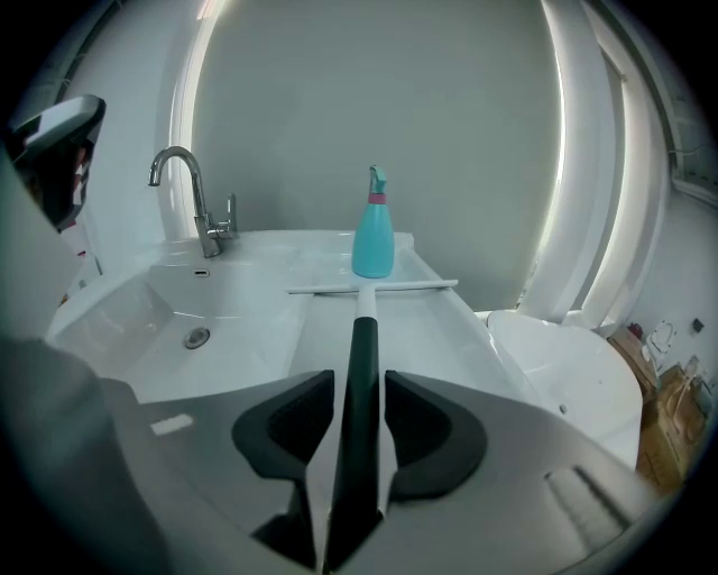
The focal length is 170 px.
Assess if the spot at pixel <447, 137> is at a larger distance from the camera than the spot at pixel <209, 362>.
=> yes
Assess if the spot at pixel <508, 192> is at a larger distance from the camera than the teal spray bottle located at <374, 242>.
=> yes
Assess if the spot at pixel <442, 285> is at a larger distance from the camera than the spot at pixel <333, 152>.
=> no
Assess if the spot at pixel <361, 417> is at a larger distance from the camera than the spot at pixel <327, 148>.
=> no
